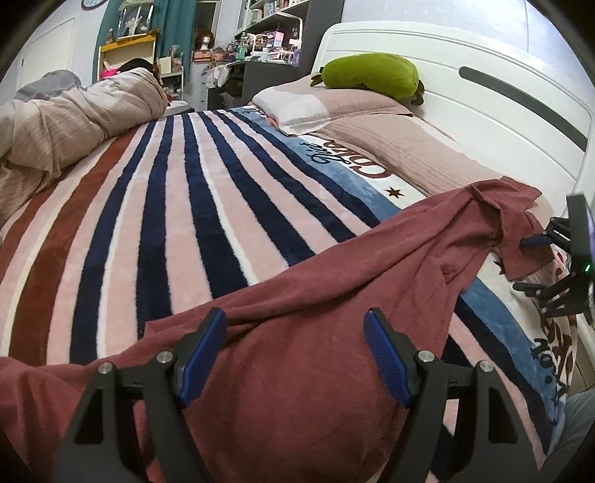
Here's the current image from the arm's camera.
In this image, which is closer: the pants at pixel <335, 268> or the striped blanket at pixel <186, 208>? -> pants
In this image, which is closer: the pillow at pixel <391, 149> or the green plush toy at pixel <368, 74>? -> pillow
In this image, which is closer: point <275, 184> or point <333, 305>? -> point <333, 305>
